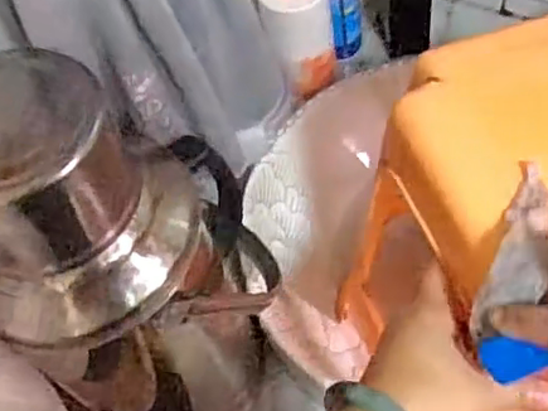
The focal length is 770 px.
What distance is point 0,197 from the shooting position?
403 millimetres

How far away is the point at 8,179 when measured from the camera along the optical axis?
0.40 meters

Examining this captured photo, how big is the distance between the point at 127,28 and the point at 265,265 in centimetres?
26.5

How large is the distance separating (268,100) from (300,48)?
0.06m

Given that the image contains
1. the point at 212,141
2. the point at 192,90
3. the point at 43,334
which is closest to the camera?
the point at 43,334

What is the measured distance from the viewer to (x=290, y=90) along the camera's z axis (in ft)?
2.62

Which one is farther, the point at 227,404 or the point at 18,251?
the point at 227,404

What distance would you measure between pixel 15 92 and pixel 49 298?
0.390ft

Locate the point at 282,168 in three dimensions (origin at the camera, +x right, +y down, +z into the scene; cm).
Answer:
(0.9, -3.8, 78.6)

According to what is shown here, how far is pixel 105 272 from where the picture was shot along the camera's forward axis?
464 mm

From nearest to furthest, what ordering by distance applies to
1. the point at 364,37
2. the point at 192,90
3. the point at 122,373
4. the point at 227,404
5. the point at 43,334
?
the point at 43,334
the point at 192,90
the point at 122,373
the point at 227,404
the point at 364,37

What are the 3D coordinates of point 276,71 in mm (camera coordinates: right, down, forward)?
(3, -137, 782)

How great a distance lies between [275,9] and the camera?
75.8 cm

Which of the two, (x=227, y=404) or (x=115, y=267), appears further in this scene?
(x=227, y=404)

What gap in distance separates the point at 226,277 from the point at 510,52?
0.28m

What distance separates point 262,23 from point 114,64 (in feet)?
1.09

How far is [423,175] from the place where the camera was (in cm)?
47.2

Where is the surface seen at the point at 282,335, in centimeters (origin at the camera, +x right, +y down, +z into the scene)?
(0.8, 11.3, 68.0)

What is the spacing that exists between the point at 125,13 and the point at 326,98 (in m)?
0.41

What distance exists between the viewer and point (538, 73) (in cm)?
50.5

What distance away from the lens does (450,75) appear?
510 millimetres

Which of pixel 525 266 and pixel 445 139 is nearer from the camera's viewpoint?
pixel 525 266

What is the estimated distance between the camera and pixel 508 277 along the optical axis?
0.39 metres
